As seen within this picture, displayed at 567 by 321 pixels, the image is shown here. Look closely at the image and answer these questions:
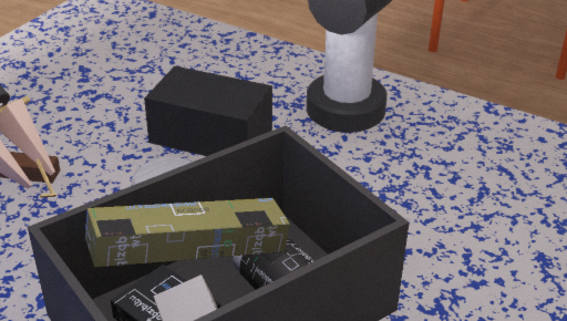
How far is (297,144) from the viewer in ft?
3.007

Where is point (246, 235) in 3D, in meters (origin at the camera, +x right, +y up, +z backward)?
(-0.036, -0.072, -0.821)

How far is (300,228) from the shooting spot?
3.201ft

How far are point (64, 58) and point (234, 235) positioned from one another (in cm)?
60.1

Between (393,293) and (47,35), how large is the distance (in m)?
0.765

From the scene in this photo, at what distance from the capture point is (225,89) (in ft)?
3.584

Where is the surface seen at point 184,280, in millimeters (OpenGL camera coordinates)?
(-102, -123, -869)

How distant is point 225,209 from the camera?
83.5cm

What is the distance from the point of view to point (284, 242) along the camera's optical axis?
84.3 centimetres

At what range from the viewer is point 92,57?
1.297m

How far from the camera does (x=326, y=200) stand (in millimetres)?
907

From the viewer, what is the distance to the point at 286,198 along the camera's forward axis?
980 mm

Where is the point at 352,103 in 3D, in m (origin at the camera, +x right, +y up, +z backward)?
(0.092, 0.075, -1.135)

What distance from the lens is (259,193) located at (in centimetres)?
95.7
